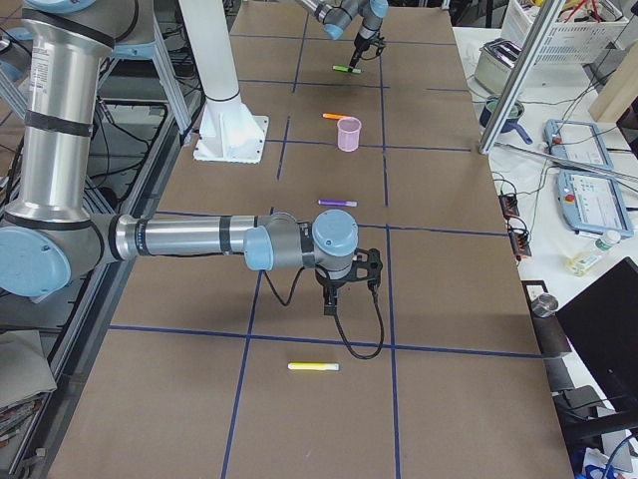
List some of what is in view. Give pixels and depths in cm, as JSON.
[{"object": "orange highlighter pen", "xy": [325, 115], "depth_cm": 157.4}, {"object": "yellow highlighter pen", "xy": [321, 366], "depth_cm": 97.2}, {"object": "pink translucent pen holder", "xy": [348, 132], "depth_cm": 139.1}, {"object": "plastic bottle yellow liquid", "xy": [579, 263], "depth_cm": 121.3}, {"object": "white plastic basket", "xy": [566, 41], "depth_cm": 187.8}, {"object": "aluminium frame post", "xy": [547, 16], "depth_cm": 101.8}]
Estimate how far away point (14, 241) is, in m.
0.547
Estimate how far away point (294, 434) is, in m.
0.890
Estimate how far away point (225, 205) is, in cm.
129.4
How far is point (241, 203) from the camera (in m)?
1.300
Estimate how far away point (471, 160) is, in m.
1.426
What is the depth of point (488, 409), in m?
0.915
